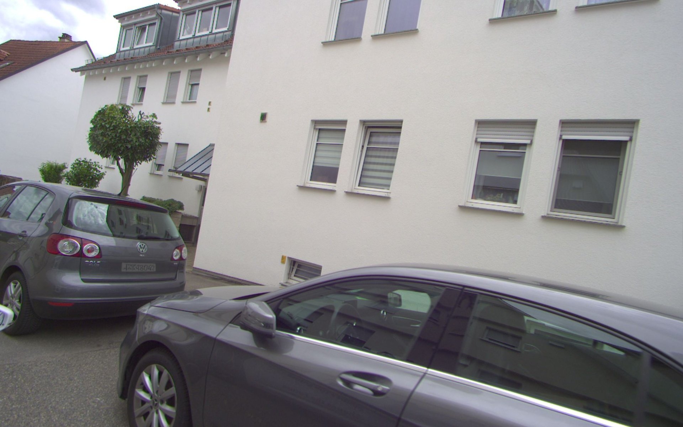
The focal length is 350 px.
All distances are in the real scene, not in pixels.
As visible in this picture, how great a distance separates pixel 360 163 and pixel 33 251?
15.6 feet

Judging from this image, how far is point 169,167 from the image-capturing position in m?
13.4

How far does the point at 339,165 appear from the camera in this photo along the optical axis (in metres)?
6.75

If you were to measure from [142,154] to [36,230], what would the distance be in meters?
8.80

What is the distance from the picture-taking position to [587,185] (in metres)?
4.72

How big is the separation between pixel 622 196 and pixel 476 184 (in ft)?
5.80

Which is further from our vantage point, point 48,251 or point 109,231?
point 109,231

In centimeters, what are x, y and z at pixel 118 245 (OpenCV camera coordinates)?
(-240, 23, 375)

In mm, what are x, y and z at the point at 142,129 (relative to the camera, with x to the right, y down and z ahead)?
(-6326, -2847, 11087)

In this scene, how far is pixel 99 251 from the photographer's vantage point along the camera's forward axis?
3645 mm

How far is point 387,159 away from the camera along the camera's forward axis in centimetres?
632

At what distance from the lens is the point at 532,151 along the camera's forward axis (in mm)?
5009

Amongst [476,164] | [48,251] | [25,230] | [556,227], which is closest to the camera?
[48,251]

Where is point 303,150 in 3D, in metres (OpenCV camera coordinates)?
(-0.78, -1.39, 6.95)

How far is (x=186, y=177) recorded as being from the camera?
11477 mm

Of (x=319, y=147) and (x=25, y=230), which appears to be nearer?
(x=25, y=230)

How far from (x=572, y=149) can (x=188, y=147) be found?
40.3ft

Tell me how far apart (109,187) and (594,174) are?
57.4 ft

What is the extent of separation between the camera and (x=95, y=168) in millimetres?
14256

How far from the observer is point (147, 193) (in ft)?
45.8

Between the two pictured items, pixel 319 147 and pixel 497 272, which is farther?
pixel 319 147

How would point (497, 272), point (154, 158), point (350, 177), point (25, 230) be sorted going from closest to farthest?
point (25, 230), point (497, 272), point (350, 177), point (154, 158)

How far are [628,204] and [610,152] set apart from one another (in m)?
0.72
